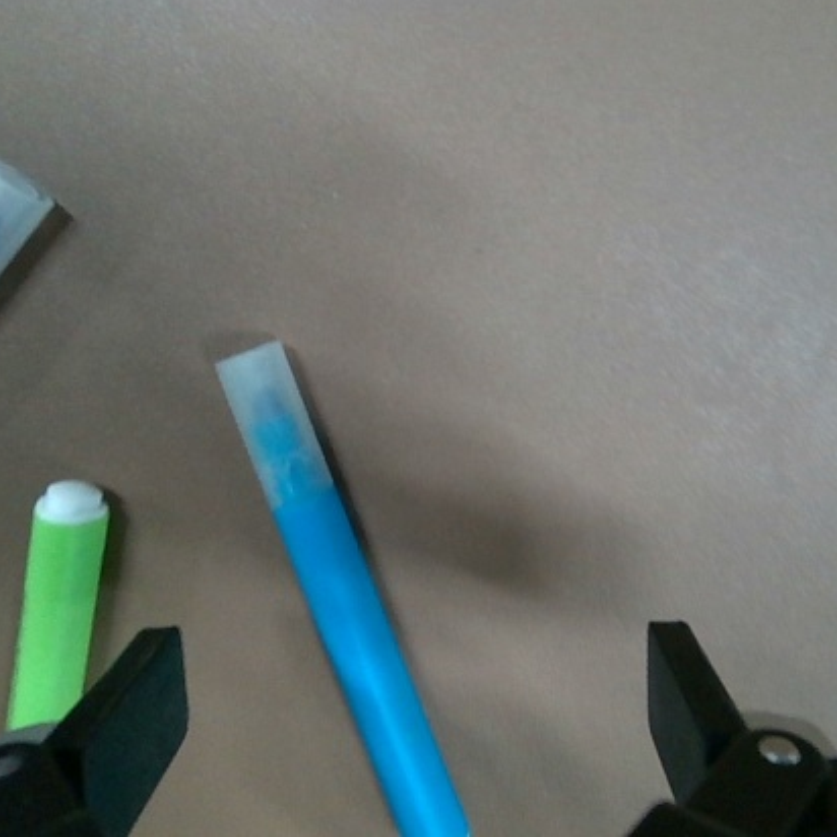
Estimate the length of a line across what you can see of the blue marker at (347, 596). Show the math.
Physical size ≈ 1.5 cm
Edges: (311, 611), (376, 586)
Size in the image = √((376 − 311)² + (611 − 586)²) = 70 px
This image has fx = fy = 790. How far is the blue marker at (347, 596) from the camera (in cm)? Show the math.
Depth = focal length × physical size / size in the image = 790 × 1.5 / 70 = 16.9 cm
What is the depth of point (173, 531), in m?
0.182
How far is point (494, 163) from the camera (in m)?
0.171
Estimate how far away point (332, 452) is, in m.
0.180
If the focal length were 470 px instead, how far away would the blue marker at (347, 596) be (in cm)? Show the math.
Depth = focal length × physical size / size in the image = 470 × 1.5 / 70 = 10.1 cm
